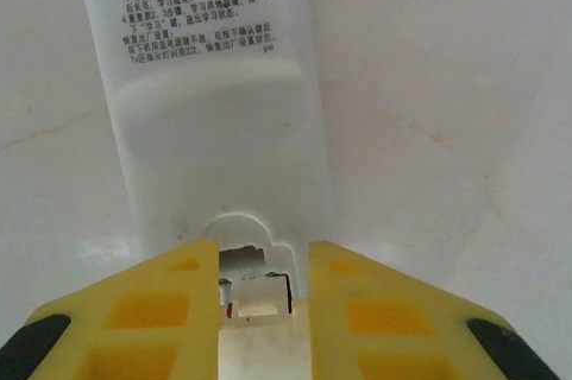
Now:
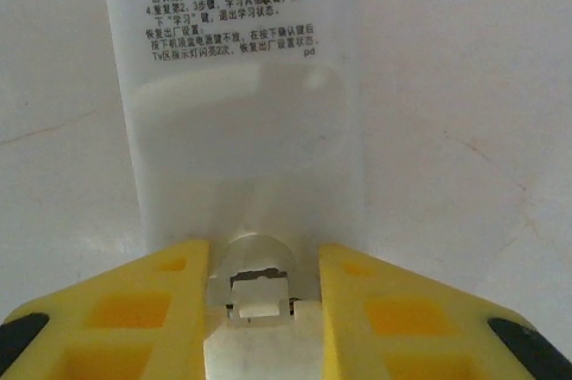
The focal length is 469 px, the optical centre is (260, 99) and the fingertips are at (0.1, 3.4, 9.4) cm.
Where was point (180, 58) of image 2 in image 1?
[154, 60]
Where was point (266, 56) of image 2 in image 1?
[230, 54]
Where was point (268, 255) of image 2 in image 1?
[246, 233]
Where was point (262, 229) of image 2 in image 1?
[238, 210]
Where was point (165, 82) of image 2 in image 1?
[143, 82]
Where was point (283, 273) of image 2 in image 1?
[260, 250]
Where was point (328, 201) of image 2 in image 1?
[297, 189]
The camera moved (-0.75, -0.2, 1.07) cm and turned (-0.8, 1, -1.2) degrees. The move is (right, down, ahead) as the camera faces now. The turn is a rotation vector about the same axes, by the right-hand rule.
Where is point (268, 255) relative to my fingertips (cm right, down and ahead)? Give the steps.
Same point in image 1: (246, 233)
Lens distortion: small
Corrected for the turn = (246, 233) rotated by (0.8, -1, 1.2) degrees = (235, 226)
Disparity in x = 235 − 268 = -33 px
Pixels from centre = 235 − 260 = -25 px
Depth = (focal length × move right − pixels from centre × move ahead) ÷ disparity = (469 × (-0.75) − (-25) × 1.07) ÷ (-33) = (-351.75 − (-26.75)) ÷ (-33) = -325 ÷ (-33) = 9.8 cm
Right of the camera = (x − centre x) × depth ÷ focal length = (268 − 260) × 9.8 ÷ 469 = 0.2 cm
Down from the camera = (y − centre y) × depth ÷ focal length = (255 − 99) × 9.8 ÷ 469 = 3.3 cm
Offset = (right, down, depth) − fingertips = (0.2, 3.3, 9.8) − (0.1, 3.4, 9.4) = (0.1, -0.1, 0.4) cm
Between the fingers? yes
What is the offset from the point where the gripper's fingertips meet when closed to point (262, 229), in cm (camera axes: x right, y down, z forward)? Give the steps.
Same point in image 1: (238, 210)
Lens distortion: small
Corrected for the turn = (238, 210) rotated by (0.8, -1, 1.2) degrees = (228, 203)
Disparity in x = 228 − 262 = -34 px
Pixels from centre = 228 − 260 = -32 px
Depth = (focal length × move right − pixels from centre × move ahead) ÷ disparity = (469 × (-0.75) − (-32) × 1.07) ÷ (-34) = (-351.75 − (-34.24)) ÷ (-34) = -317.51 ÷ (-34) = 9.3 cm
Right of the camera = (x − centre x) × depth ÷ focal length = (262 − 260) × 9.3 ÷ 469 = 0.0 cm
Down from the camera = (y − centre y) × depth ÷ focal length = (229 − 99) × 9.3 ÷ 469 = 2.6 cm
Offset = (right, down, depth) − fingertips = (0.0, 2.6, 9.3) − (0.1, 3.4, 9.4) = (-0.1, -0.8, -0.1) cm
Between the fingers? yes
